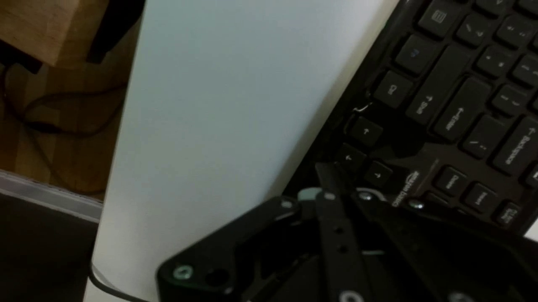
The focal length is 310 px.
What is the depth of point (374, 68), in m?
0.19
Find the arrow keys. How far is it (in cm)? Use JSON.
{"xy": [364, 131], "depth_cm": 19.0}
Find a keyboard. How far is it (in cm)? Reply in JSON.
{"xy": [452, 121], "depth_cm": 18.1}
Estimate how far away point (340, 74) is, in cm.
20.3
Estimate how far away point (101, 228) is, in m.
0.24
